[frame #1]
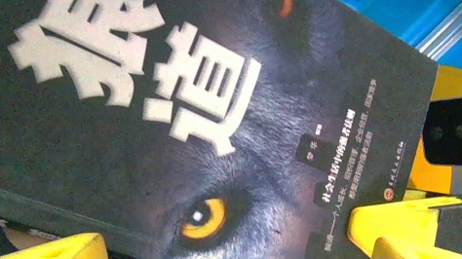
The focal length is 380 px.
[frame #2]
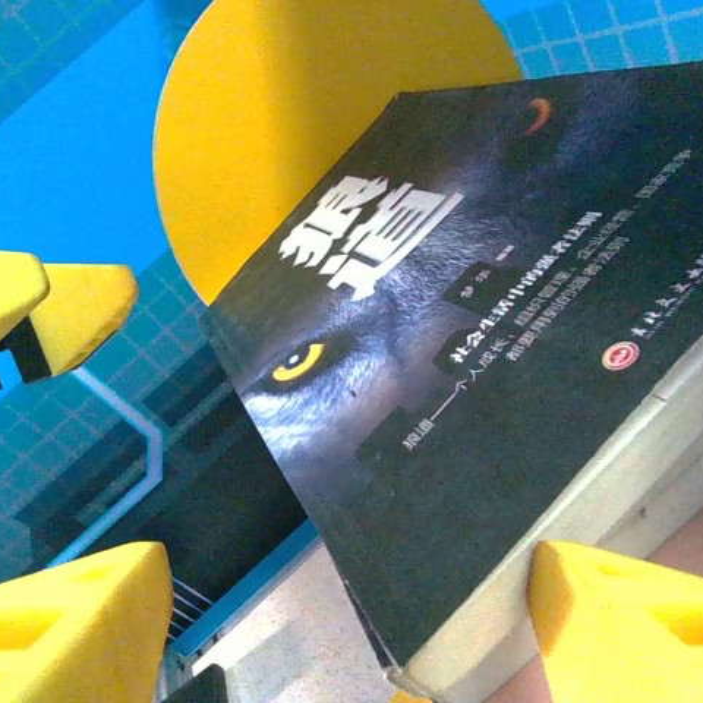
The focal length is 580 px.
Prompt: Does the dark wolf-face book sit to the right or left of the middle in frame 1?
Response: left

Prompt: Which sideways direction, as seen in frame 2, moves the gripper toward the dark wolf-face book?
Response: right

